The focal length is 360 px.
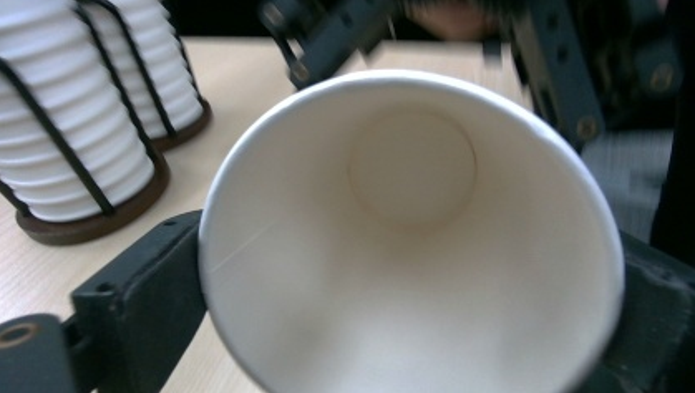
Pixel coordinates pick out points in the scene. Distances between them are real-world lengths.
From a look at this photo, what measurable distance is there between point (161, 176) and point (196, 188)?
28 millimetres

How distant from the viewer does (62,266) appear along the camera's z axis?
22.9cm

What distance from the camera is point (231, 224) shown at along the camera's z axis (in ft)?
0.241

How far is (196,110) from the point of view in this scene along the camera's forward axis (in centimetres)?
34.1

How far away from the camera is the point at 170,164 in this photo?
12.05 inches

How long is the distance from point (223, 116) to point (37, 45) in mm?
181

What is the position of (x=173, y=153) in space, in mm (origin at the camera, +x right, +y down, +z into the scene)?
(-157, -39, 321)

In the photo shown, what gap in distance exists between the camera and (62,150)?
0.689ft

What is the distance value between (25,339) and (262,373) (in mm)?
39

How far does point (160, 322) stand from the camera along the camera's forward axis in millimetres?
61

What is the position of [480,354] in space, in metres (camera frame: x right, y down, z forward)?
(0.028, 0.034, 0.076)

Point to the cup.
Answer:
(410,246)

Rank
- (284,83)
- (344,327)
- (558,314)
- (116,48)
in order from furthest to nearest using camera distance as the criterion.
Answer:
1. (284,83)
2. (116,48)
3. (344,327)
4. (558,314)

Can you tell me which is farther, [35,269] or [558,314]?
[35,269]

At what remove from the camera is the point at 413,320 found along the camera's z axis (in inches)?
3.49

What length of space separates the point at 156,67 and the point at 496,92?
309 millimetres

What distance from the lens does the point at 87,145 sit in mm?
221

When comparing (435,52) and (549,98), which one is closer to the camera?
(549,98)
